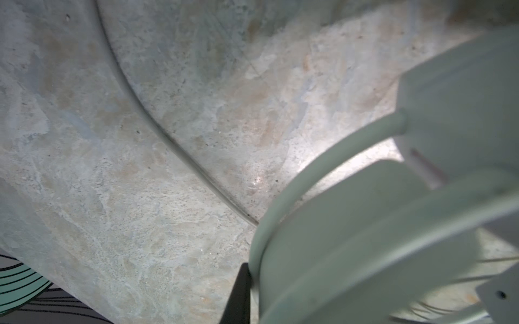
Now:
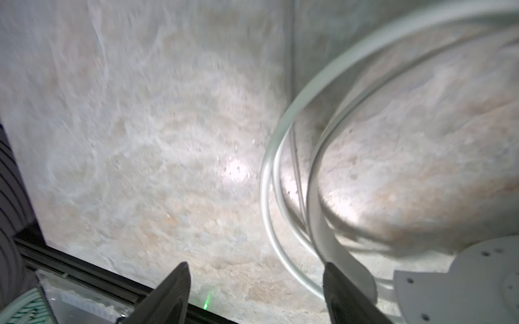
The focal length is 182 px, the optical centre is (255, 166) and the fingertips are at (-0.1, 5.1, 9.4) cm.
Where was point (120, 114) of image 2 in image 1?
[122, 257]
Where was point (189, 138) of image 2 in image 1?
[172, 248]
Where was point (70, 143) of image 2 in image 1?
[111, 286]
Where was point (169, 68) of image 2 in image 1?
[124, 217]
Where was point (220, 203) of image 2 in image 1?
[228, 275]
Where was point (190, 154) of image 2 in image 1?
[182, 256]
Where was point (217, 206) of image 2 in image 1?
[228, 277]
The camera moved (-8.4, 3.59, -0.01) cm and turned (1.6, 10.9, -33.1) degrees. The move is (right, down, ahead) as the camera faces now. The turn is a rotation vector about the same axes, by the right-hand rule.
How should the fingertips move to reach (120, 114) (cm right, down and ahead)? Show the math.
Same point in image 1: (122, 257)
Lens distortion: small
Corrected for the turn = (122, 257) rotated by (-1.6, -10.9, 33.1) degrees = (20, 165)
Parallax in x = 20 - 120 = -100 px
Pixels from centre = 20 - 255 = -235 px
Depth = (focal length · move right - pixels from centre · move ahead) / parallax = (182 · (-8.4) - (-235) · (-0.01)) / (-100) = (-1528.8 - 2.35) / (-100) = -1531.15 / (-100) = 15.3 cm
Right of the camera ≈ -11.4 cm
Down from the camera ≈ -4.1 cm
Offset = (right, down, depth) - fingertips = (-11.4, -4.1, 15.3) - (-0.1, 5.1, 9.4) = (-11.3, -9.2, 5.9) cm
Between the fingers? no
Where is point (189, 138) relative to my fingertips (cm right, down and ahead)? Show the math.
Same point in image 1: (172, 248)
Lens distortion: small
Corrected for the turn = (172, 248) rotated by (-1.6, -10.9, 33.1) degrees = (86, 187)
Parallax in x = 86 - 189 = -103 px
Pixels from centre = 86 - 255 = -169 px
Depth = (focal length · move right - pixels from centre · move ahead) / parallax = (182 · (-8.4) - (-169) · (-0.01)) / (-103) = (-1528.8 - 1.69) / (-103) = -1530.49 / (-103) = 14.9 cm
Right of the camera ≈ -5.4 cm
Down from the camera ≈ -2.1 cm
Offset = (right, down, depth) - fingertips = (-5.4, -2.1, 14.9) - (-0.1, 5.1, 9.4) = (-5.3, -7.2, 5.5) cm
Between the fingers? no
